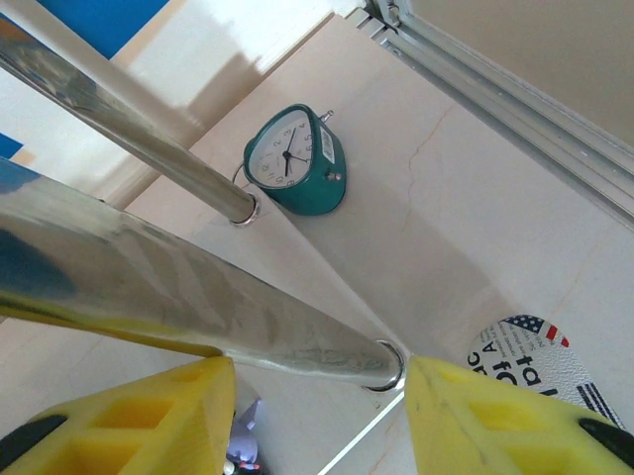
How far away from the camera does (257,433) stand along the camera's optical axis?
274 mm

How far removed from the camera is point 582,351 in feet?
0.779

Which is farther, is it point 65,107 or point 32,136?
point 32,136

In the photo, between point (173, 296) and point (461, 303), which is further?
point (461, 303)

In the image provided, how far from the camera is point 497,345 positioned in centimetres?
23.2

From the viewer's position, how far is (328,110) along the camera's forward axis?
0.398 meters

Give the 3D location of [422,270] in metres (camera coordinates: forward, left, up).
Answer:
(0.299, -0.083, -0.026)

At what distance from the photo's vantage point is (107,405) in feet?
0.222

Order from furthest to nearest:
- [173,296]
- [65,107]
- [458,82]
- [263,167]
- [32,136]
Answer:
[32,136] → [458,82] → [263,167] → [65,107] → [173,296]

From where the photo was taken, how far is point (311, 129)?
0.324 m

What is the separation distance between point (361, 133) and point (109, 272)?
32.6cm

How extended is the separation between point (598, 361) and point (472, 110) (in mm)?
219

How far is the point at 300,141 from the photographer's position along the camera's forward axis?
32.9cm

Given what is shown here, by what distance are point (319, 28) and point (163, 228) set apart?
0.975ft

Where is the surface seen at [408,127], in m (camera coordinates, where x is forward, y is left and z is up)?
(0.350, -0.084, 0.099)

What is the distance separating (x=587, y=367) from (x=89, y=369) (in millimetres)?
370

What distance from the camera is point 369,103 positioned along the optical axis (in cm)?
37.8

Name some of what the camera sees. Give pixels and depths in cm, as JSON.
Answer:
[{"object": "shelf leg", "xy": [198, 307], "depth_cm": 8.9}]
